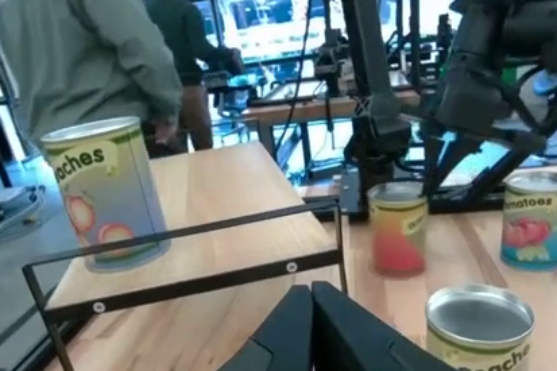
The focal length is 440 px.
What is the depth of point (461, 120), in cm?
42.6
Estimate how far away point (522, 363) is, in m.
0.28
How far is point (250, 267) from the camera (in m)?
0.29
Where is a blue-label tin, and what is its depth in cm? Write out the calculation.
Location: (537, 207)
Edges: (534, 268), (540, 171)
Span in the image = sqrt((540 - 534)^2 + (268 - 171)^2) = 97 px
True span: about 10.9 cm
Depth = focal length * true span / span in the image = 440 * 10.9 / 97 = 49.4 cm
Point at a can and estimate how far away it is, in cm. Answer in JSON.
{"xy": [480, 317], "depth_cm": 29.5}
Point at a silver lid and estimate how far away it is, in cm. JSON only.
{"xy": [542, 181], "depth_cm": 47.6}
